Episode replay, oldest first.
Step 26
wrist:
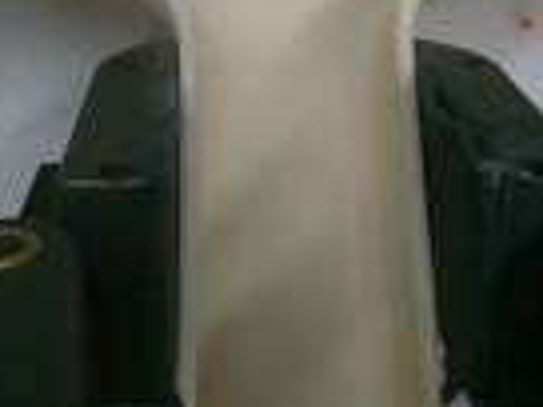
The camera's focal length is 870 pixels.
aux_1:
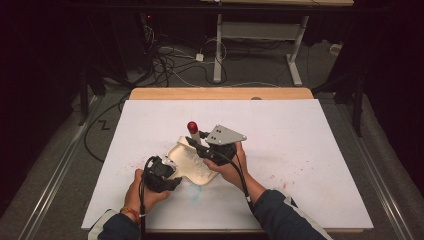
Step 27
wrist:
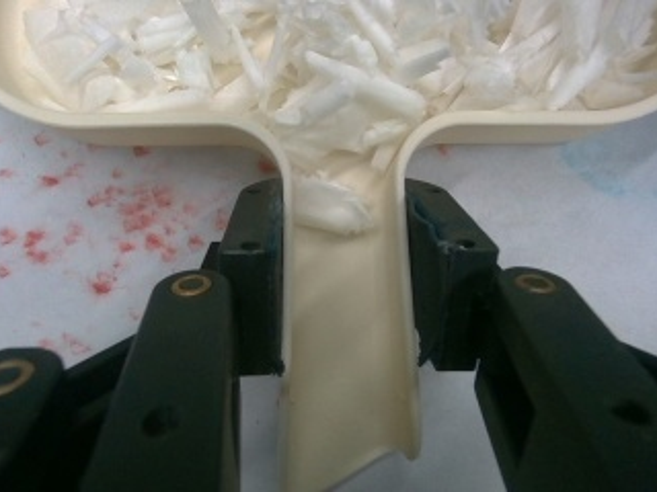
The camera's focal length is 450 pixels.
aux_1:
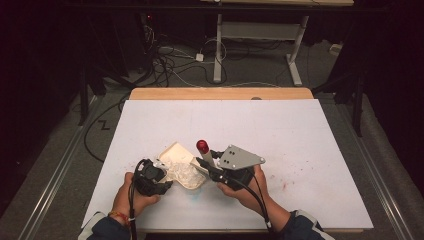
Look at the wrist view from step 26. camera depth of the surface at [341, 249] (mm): 104
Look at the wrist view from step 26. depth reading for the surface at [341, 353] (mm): 102
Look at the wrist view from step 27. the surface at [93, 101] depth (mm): 103
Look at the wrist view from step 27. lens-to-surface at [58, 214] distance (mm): 111
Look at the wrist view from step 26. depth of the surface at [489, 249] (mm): 75
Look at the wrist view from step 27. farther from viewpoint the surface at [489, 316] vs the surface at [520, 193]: surface at [520, 193]
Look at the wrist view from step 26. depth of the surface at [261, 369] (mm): 101
